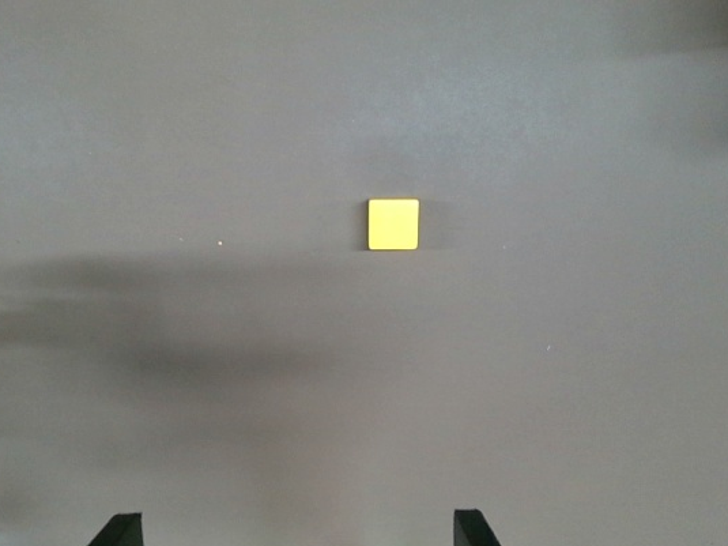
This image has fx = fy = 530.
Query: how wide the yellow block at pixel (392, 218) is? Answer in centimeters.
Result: 5 cm or so.
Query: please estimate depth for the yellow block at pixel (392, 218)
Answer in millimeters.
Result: That's 534 mm.
